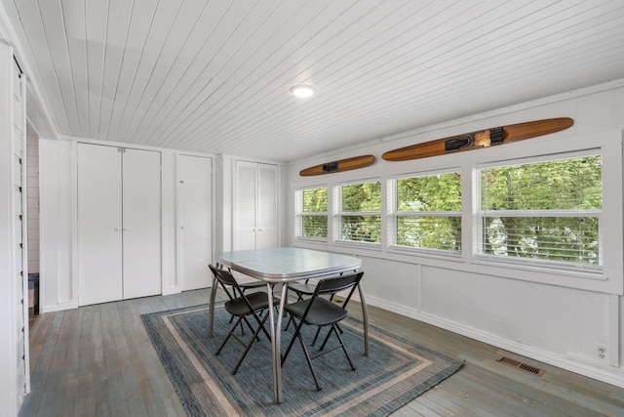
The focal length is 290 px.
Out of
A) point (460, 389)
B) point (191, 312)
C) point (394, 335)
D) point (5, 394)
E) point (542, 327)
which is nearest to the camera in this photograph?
point (5, 394)

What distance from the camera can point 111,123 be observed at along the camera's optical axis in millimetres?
3369

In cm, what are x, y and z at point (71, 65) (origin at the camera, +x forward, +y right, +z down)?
(204, -167, -99)

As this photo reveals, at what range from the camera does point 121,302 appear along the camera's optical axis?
4.25 meters

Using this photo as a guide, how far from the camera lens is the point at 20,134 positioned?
1.95 metres

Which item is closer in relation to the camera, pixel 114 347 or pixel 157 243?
pixel 114 347

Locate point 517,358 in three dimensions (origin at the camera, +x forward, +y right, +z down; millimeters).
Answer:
(2619, 1826, 1336)

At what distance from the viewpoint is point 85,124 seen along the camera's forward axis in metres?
3.42

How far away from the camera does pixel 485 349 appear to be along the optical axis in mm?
2809

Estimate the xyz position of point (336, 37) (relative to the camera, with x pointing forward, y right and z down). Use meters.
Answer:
(1.70, 0.14, -0.98)

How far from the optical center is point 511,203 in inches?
114

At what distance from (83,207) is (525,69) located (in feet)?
17.0

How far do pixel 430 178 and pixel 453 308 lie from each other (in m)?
1.50

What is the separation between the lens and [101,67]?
2066 millimetres

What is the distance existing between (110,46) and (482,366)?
3.60 m

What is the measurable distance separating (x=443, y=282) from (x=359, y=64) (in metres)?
2.53

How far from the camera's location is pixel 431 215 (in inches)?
139

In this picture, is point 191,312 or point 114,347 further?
point 191,312

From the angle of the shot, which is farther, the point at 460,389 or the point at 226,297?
the point at 226,297

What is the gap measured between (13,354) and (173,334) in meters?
1.53

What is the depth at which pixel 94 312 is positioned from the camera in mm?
3795

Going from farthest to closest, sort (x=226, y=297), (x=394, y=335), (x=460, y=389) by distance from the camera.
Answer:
(x=226, y=297), (x=394, y=335), (x=460, y=389)

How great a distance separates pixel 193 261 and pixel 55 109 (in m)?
2.83
